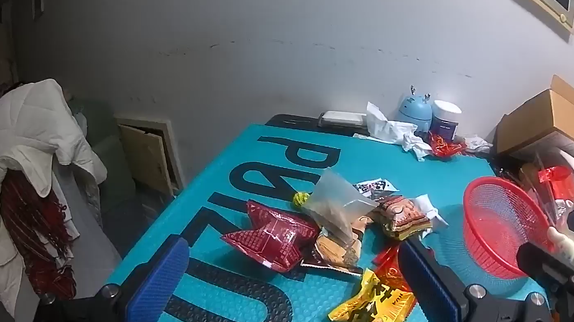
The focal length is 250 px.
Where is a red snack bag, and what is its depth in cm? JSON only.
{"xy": [270, 245], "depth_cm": 24.9}
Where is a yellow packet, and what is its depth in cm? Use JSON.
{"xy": [379, 308], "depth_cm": 20.0}
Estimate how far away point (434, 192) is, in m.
0.395
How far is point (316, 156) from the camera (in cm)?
48.7
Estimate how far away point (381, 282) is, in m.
0.239
